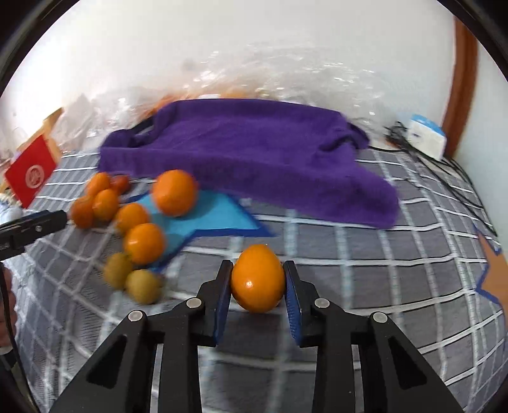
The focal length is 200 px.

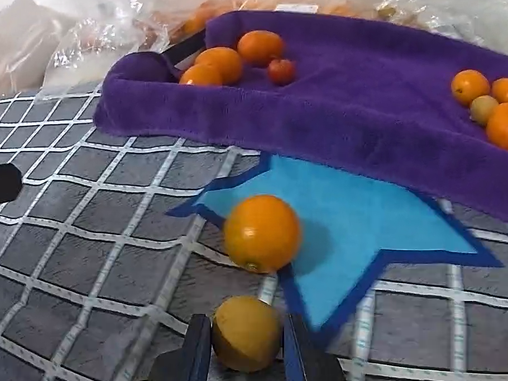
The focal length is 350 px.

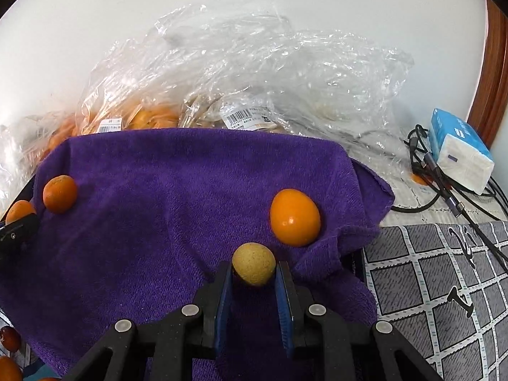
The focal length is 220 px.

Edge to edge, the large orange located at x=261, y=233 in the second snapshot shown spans 3.3 cm.
